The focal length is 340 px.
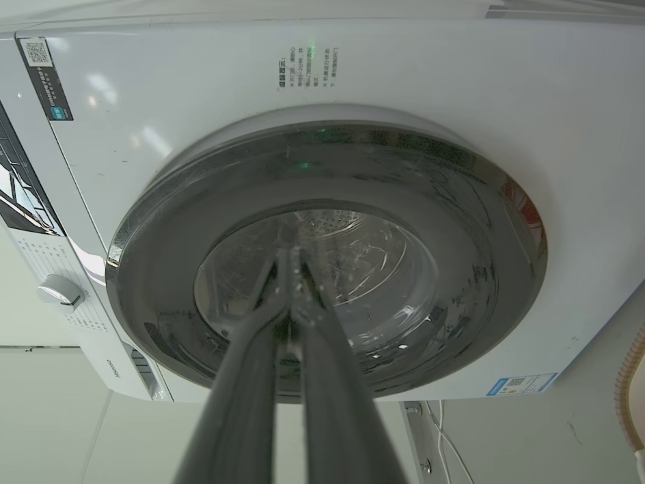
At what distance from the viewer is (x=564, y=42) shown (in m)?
0.283

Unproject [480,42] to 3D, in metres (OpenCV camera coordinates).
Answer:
(0.124, -0.157, 0.274)

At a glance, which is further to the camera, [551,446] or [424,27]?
[551,446]

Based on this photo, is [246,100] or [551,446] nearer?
[246,100]

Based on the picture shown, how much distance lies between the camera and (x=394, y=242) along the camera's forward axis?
0.439m

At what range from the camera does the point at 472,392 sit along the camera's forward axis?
2.197 feet

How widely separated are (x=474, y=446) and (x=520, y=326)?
0.700 m

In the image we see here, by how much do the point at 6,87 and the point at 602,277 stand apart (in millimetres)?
721

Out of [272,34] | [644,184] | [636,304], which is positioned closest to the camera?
[272,34]

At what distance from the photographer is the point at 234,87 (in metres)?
0.270

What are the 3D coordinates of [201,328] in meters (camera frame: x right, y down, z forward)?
(-0.162, 0.116, 0.439)

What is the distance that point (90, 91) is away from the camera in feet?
0.841

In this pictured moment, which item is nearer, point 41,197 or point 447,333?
point 41,197

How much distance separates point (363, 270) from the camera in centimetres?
48.6

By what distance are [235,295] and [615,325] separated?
0.606 metres

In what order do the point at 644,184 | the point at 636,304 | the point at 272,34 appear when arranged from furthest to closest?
the point at 636,304 → the point at 644,184 → the point at 272,34

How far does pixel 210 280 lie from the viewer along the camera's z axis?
40.6cm

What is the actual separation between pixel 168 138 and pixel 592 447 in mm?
834

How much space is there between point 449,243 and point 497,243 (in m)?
0.044

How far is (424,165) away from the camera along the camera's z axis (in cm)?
28.3

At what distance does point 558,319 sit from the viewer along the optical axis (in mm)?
540

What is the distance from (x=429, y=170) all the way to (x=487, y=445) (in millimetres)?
979

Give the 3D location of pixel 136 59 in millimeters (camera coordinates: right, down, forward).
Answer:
(-146, -144, 247)
